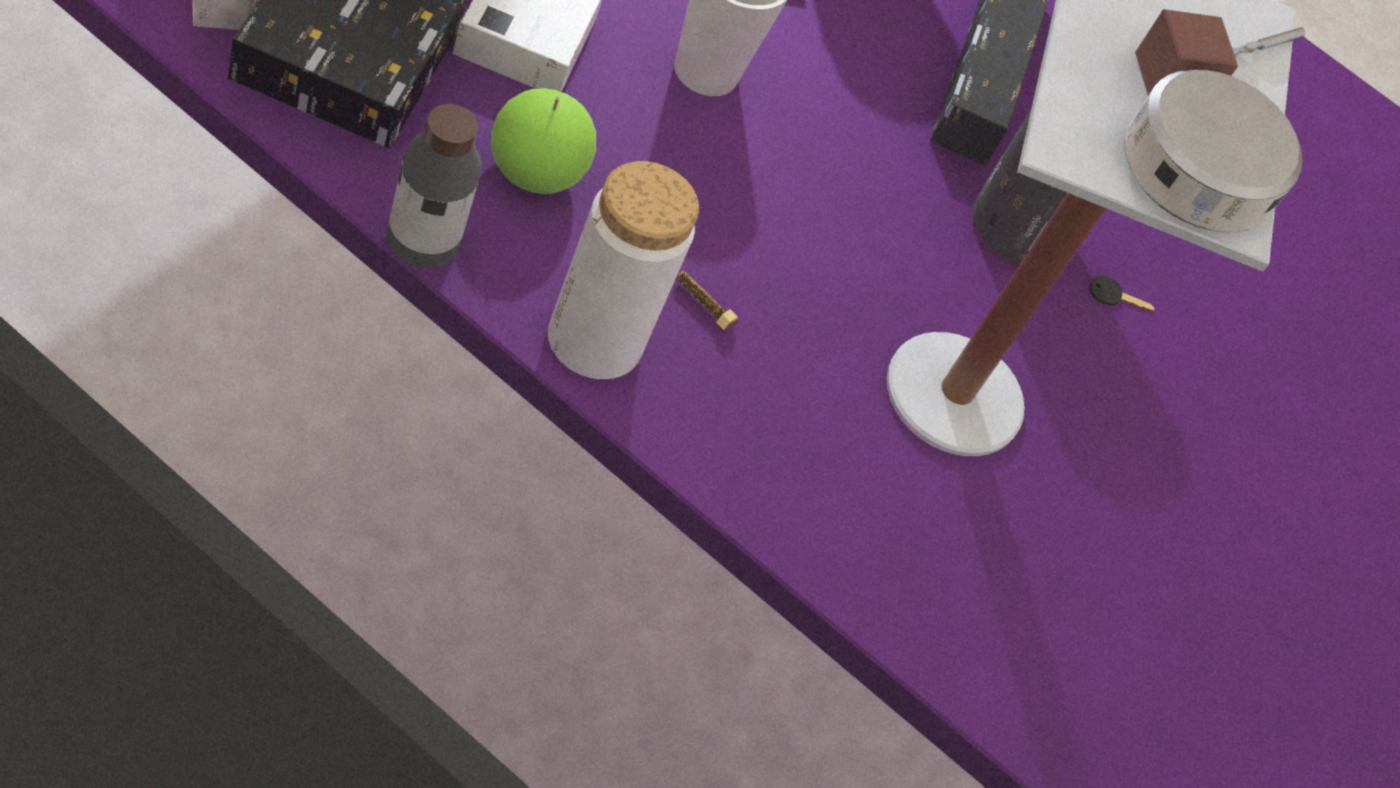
estimated width of the bottle ... 2 inches
the jar grasp width ... 2 inches
viewer distance to the bottle ... 46 inches
